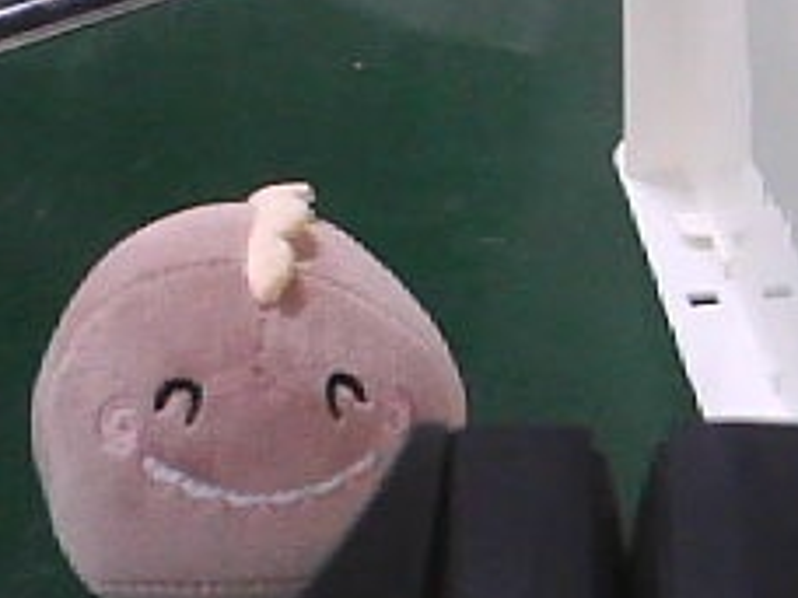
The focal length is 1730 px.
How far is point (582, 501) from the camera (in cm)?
9.9
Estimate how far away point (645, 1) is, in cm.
47.0
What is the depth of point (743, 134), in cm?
47.1
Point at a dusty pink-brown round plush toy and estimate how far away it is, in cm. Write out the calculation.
Position in the image: (243, 424)
Edges: (68, 558), (373, 254)
Apparent span = sqrt((373 - 68)^2 + (558 - 254)^2) = 431 px
Physical span ≈ 7.8 cm
Distance = focal length * physical span / apparent span = 1730 * 7.8 / 431 = 31.3 cm
